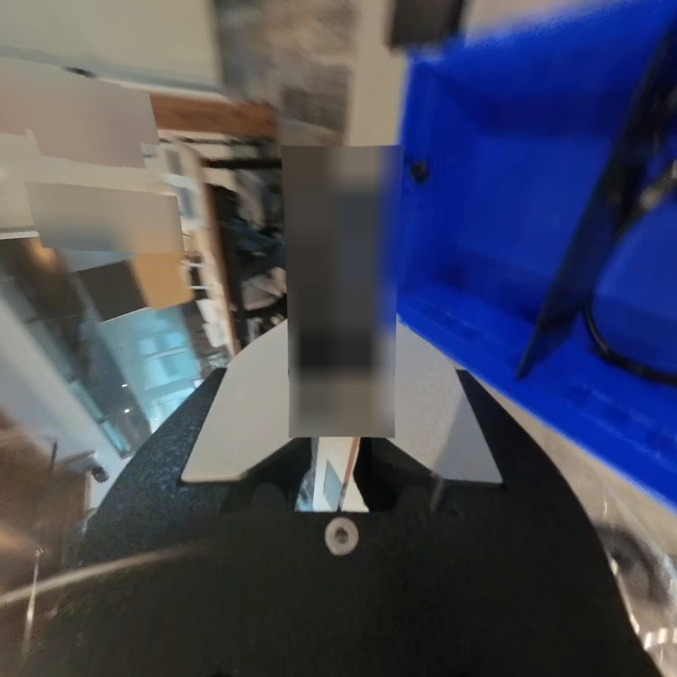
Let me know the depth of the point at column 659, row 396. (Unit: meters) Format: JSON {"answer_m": 0.207}
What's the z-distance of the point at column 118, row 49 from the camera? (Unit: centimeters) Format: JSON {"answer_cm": 234.3}
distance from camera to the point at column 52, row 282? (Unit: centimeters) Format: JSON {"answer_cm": 304.9}
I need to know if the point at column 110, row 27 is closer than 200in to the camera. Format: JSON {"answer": true}
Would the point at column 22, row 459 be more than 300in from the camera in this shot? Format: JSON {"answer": false}
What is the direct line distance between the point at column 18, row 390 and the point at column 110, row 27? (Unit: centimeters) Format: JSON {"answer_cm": 382.7}
